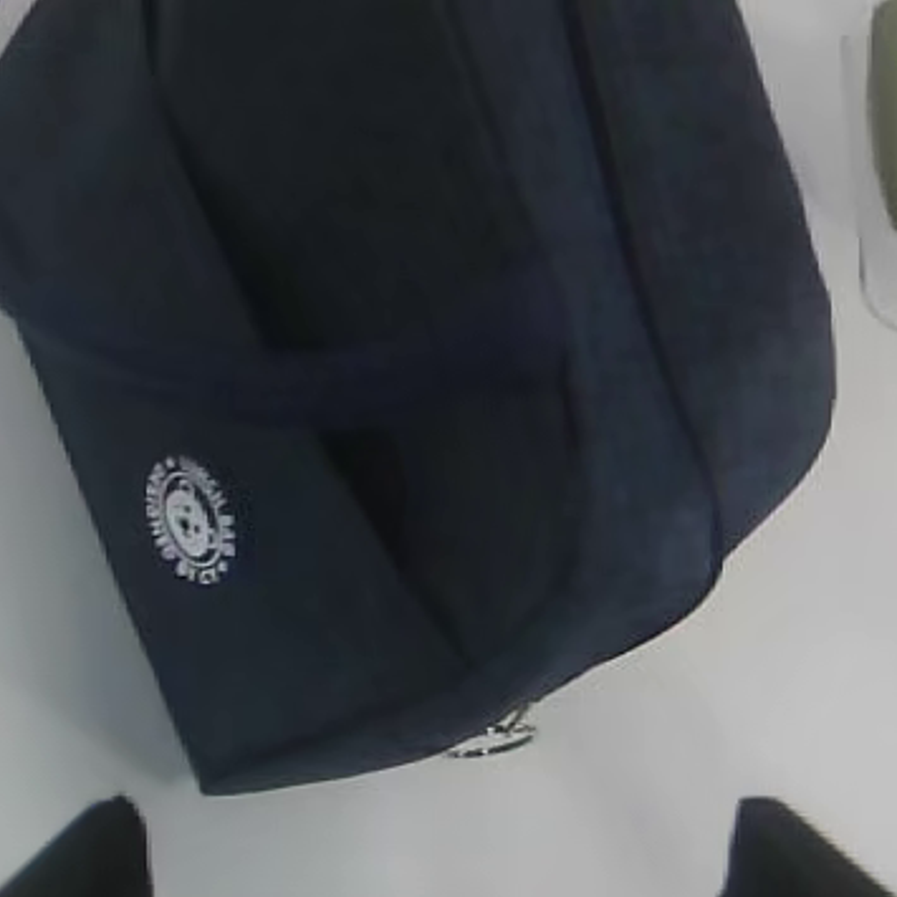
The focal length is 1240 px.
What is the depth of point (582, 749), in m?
0.33
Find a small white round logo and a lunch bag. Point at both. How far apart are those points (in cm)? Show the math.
Small white round logo: pixel (195, 519), depth ≈ 21.7 cm
Lunch bag: pixel (367, 375), depth ≈ 16.0 cm
Gap across the image ≈ 3.7 cm
Depth gap = 21.7 - 16.0 = 5.7 cm
Distance = √(gap across the image² + depth gap²) = √(3.7² + 5.7²) = 6.8 cm
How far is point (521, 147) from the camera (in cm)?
13.7
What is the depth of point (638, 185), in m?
0.14
